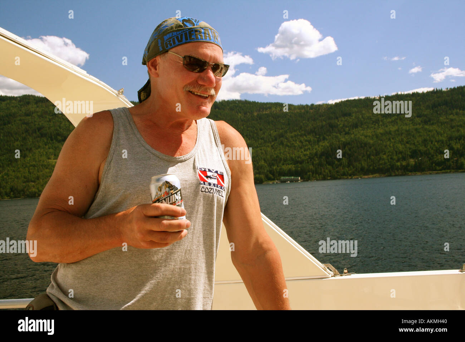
Tell me how far into the scene the beer can sits, measured from the camera. Use a full sentence.
The beer can sits 100.6 centimeters from the camera.
What's the camera's distance to the sunglasses? Use a full sentence.
The sunglasses is at a depth of 115.4 centimeters.
How far would I have to move to get from the sunglasses at <202, 65> to the beer can at <167, 192> in a straight line? Use a full sentence.
The real-world distance between the sunglasses at <202, 65> and the beer can at <167, 192> is approximately 34.1 centimeters.
What's the depth to the man? Use a full sentence.
The man is at a depth of 105.7 centimeters.
depth of the gray tank top
Use a full sentence.
Relative to the camera, the gray tank top sits at a depth of 106.9 centimeters.
